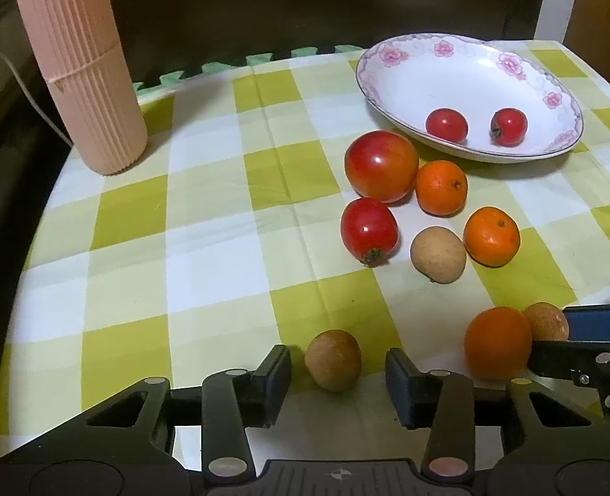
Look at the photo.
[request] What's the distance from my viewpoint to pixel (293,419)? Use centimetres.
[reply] 15.3 cm
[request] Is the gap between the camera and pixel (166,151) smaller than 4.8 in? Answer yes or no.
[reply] no
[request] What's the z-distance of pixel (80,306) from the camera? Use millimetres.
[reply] 192 mm
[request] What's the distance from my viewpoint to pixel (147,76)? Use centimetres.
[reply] 34.6 cm
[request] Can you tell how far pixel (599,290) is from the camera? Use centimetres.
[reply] 17.5 cm
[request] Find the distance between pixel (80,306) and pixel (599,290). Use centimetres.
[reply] 31.3 cm
